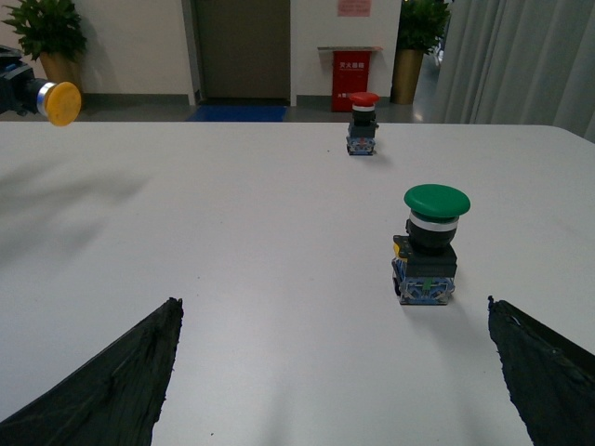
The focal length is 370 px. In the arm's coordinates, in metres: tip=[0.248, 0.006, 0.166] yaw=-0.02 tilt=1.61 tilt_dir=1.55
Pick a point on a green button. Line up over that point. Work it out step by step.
Green button: at (430, 200)
Going straight down, the gripper lands: below the image
Error right in the image ≈ 0.069 m
Error up in the image ≈ 0.119 m
Image right, in the arm's axes = (cos(yaw), sin(yaw)) = (cos(-0.02), sin(-0.02)) = (1.000, -0.020)
Image up, in the arm's axes = (-sin(yaw), cos(yaw)) = (0.020, 1.000)
Move = error right * image right + error up * image up = 0.069 * (1.000, -0.020) + 0.119 * (0.020, 1.000) = (0.071, 0.118) m
Target = tip + move = (0.248, 0.006) + (0.071, 0.118) = (0.319, 0.124) m
Distance to move = sqrt(0.071^2 + 0.118^2) = 0.138 m
Lined up to begin with (within 0.02 m)? 0.138 >= 0.02, so no
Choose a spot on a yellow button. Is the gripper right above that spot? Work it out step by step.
Yellow button: at (62, 99)
Going straight down, the gripper lands: below the image
Error right in the image ≈ -0.226 m
Error up in the image ≈ 0.275 m
Image right, in the arm's axes = (cos(yaw), sin(yaw)) = (cos(-0.02), sin(-0.02)) = (1.000, -0.020)
Image up, in the arm's axes = (-sin(yaw), cos(yaw)) = (0.020, 1.000)
Move = error right * image right + error up * image up = -0.226 * (1.000, -0.020) + 0.275 * (0.020, 1.000) = (-0.221, 0.280) m
Target = tip + move = (0.248, 0.006) + (-0.221, 0.280) = (0.027, 0.286) m
Distance to move = sqrt((-0.221)^2 + 0.280^2) = 0.357 m
Lined up (within 0.02 m)? 0.357 >= 0.02, so no
